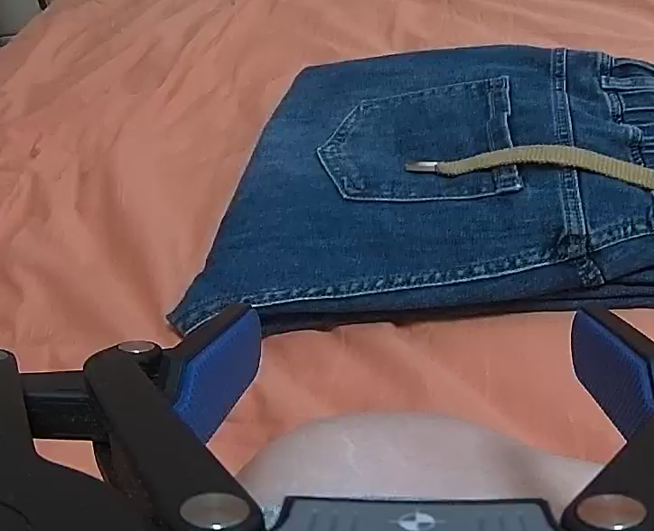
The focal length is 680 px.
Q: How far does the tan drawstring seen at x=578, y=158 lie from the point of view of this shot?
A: Roughly 15.9 in
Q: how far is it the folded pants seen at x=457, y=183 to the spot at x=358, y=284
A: Roughly 3.8 in
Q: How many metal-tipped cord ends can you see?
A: I can see one metal-tipped cord end.
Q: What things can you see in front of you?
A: I can see folded blue denim pants with a tan drawstring on an orange sheet, and a pale rounded shape near my gripper.
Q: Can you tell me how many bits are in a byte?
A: Eight bits.
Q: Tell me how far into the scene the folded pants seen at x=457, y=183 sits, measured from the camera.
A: Roughly 16.8 in
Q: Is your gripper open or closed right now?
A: It's open.
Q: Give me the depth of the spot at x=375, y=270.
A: Roughly 15.8 in
